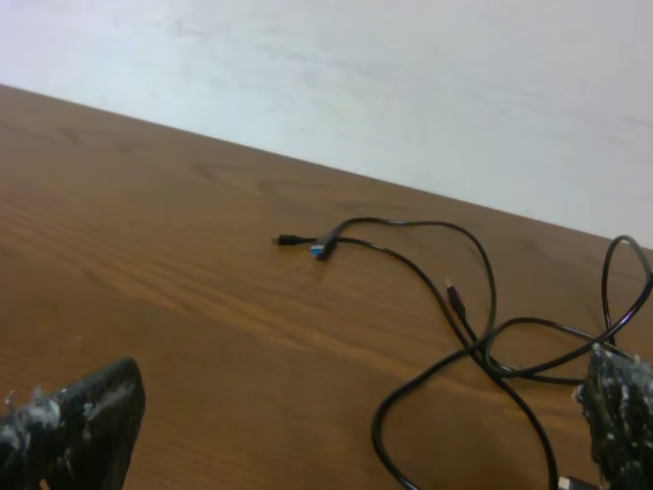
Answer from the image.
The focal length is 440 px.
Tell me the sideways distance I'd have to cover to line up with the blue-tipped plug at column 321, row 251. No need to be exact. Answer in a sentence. The TCP must translate sideways to align with the blue-tipped plug at column 321, row 251, by 0.03 meters to the left.
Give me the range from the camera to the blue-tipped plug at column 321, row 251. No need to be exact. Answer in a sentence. The blue-tipped plug at column 321, row 251 sits 0.43 meters from the camera.
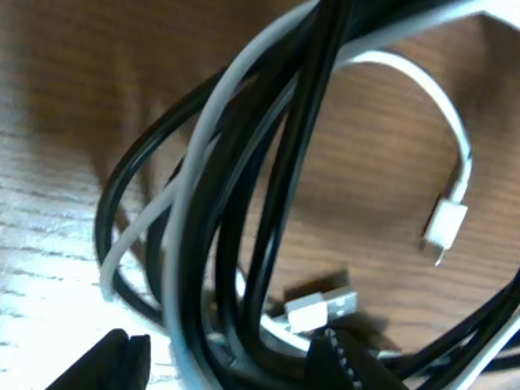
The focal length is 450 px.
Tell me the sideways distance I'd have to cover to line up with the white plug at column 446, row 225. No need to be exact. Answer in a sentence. The TCP must translate sideways to align with the white plug at column 446, row 225, by 0.09 meters to the right.
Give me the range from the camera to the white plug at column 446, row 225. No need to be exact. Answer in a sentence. The white plug at column 446, row 225 sits 0.18 meters from the camera.
